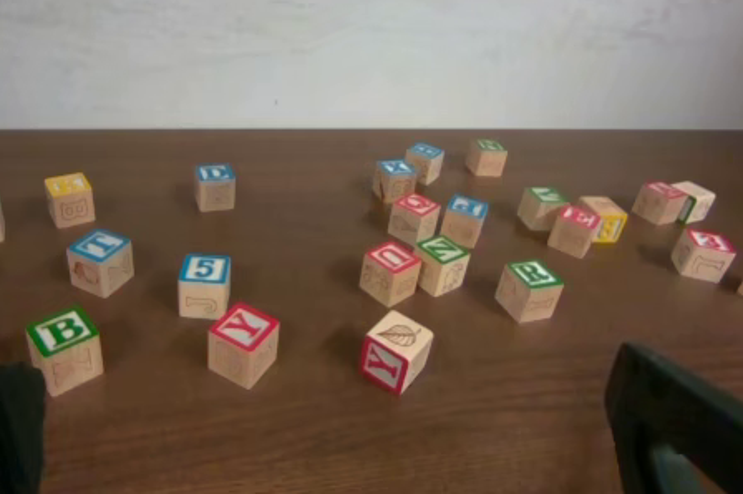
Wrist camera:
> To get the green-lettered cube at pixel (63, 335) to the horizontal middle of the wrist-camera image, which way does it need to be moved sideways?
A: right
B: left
A: right
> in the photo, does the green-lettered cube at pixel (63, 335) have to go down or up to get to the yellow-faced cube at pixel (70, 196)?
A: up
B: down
A: up
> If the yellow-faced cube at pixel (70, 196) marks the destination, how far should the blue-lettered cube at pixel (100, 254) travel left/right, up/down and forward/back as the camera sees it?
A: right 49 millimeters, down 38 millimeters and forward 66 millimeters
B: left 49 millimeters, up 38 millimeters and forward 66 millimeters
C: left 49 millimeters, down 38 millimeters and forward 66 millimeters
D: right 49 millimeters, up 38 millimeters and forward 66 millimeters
B: left 49 millimeters, up 38 millimeters and forward 66 millimeters
